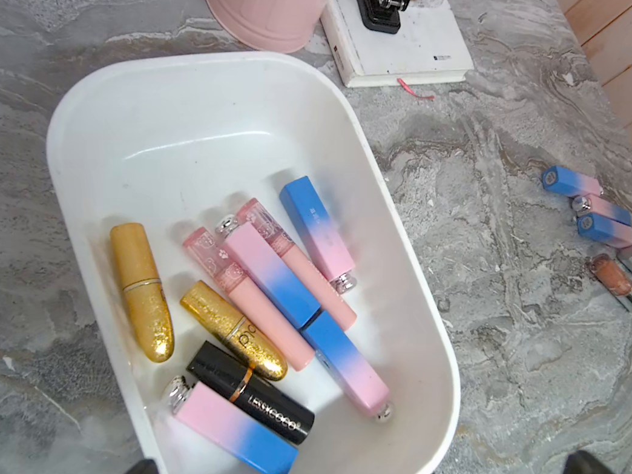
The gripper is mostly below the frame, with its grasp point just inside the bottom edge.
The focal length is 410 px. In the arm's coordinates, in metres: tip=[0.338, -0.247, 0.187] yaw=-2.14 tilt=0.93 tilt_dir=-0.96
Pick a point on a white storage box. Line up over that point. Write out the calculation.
White storage box: at (196, 64)
Spot straight below the gripper: (239, 434)
Offset right in the image ≈ -0.050 m
Offset up in the image ≈ 0.176 m
Image right, in the arm's axes = (cos(yaw), sin(yaw)) = (cos(-2.14), sin(-2.14)) = (-0.539, -0.842)
Image up, in the arm's axes = (-sin(yaw), cos(yaw)) = (0.842, -0.539)
Move = offset right × image right + offset up × image up = -0.050 × (-0.539, -0.842) + 0.176 × (0.842, -0.539) = (0.175, -0.053) m
New position = tip + move = (0.338, -0.247) + (0.175, -0.053) = (0.513, -0.300) m
Length of the move = √(0.175² + (-0.053)²) = 0.183 m
Lined up before the move (within 0.02 m)? 0.183 ≥ 0.02, so no
